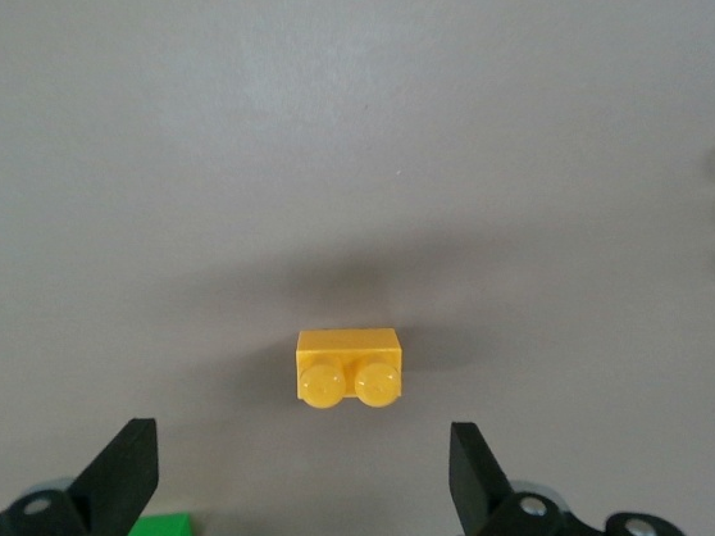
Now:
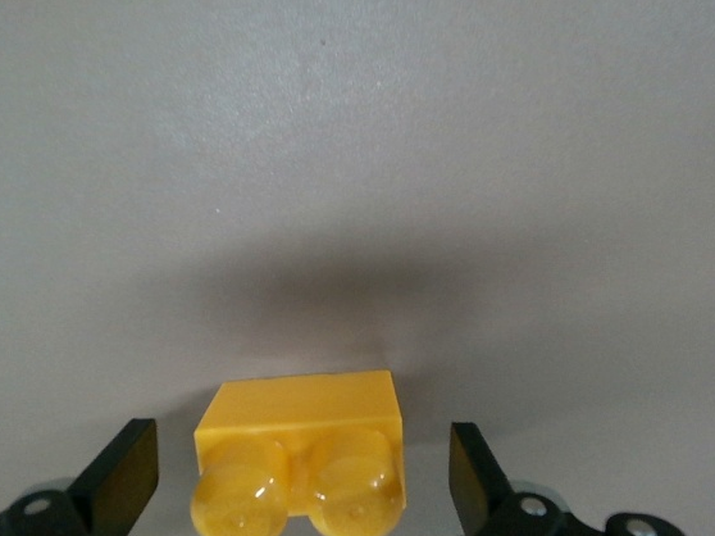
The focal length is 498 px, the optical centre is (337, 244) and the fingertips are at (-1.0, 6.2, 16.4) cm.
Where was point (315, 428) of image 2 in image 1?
[356, 353]
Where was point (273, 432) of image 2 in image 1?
[334, 353]
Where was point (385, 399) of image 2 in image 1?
[392, 342]
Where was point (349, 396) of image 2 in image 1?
[372, 340]
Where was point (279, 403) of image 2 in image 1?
[335, 341]
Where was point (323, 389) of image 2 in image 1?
[357, 336]
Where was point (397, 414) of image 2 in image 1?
[399, 348]
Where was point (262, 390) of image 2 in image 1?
[323, 334]
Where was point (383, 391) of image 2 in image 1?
[391, 338]
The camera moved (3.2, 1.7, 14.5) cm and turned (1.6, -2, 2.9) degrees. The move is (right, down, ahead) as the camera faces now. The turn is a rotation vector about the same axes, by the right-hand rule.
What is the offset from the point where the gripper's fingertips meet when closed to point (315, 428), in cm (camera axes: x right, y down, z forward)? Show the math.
Match in image 1: (356, 353)
Lens distortion: small
With the camera's turn undone = (356, 353) rotated by (-1.6, 2, -2.9) degrees = (380, 366)
Parallax in x = 380 - 315 = 65 px
Pixels from centre = 380 - 337 = 43 px
Depth = (focal length * move right - pixels from centre * move ahead) / parallax = (498 * 3.2 - 43 * 14.5) / 65 = (1593.6 - 623.5) / 65 = 970.1 / 65 = 14.9 cm
Right of the camera = (x - centre x) * depth / focal length = (315 - 337) * 14.9 / 498 = -0.7 cm
Down from the camera = (y - centre y) * depth / focal length = (428 - 244) * 14.9 / 498 = 5.5 cm
Offset = (right, down, depth) - fingertips = (-0.7, 5.5, 14.9) - (-1.0, 6.2, 16.4) = (0.3, -0.7, -1.5) cm
Would closing now pinch that exact spot? yes
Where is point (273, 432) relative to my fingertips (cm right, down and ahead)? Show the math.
Match in image 1: (334, 353)
Lens distortion: small
With the camera's turn undone = (334, 353) rotated by (-1.6, 2, -2.9) degrees = (357, 367)
Parallax in x = 357 - 273 = 84 px
Pixels from centre = 357 - 337 = 20 px
Depth = (focal length * move right - pixels from centre * move ahead) / parallax = (498 * 3.2 - 20 * 14.5) / 84 = (1593.6 - 290) / 84 = 1303.6 / 84 = 15.5 cm
Right of the camera = (x - centre x) * depth / focal length = (273 - 337) * 15.5 / 498 = -2.0 cm
Down from the camera = (y - centre y) * depth / focal length = (432 - 244) * 15.5 / 498 = 5.9 cm
Offset = (right, down, depth) - fingertips = (-2.0, 5.9, 15.5) - (-1.0, 6.2, 16.4) = (-1.0, -0.3, -0.9) cm
Would closing now pinch that exact spot? yes
